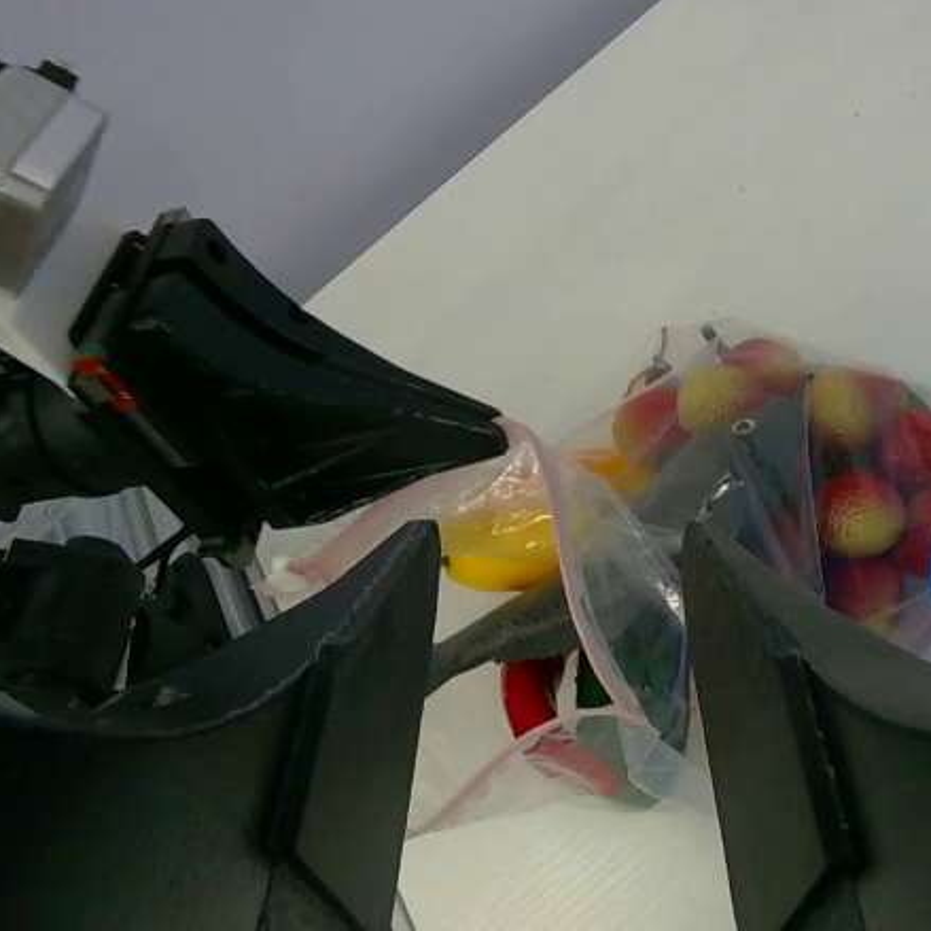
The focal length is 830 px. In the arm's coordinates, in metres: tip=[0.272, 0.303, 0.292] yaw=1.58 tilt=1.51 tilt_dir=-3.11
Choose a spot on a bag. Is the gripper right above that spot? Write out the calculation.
Bag: at (821, 465)
Where the gripper would land: (829, 827)
Error right in the picture ≈ 0.035 m
Error up in the picture ≈ 0.116 m
Picture right, in the arm's axes = (cos(yaw), sin(yaw)) = (cos(1.58), sin(1.58)) = (-0.009, 1.000)
Picture up, in the arm's axes = (-sin(yaw), cos(yaw)) = (-1.000, -0.009)
Move = error right × picture right + error up × picture up = 0.035 × (-0.009, 1.000) + 0.116 × (-1.000, -0.009) = (-0.116, 0.034) m
Target = tip + move = (0.272, 0.303) + (-0.116, 0.034) = (0.156, 0.337) m
Length of the move = √((-0.116)² + 0.034²) = 0.121 m
Lined up (within 0.02 m)? 0.121 ≥ 0.02, so no
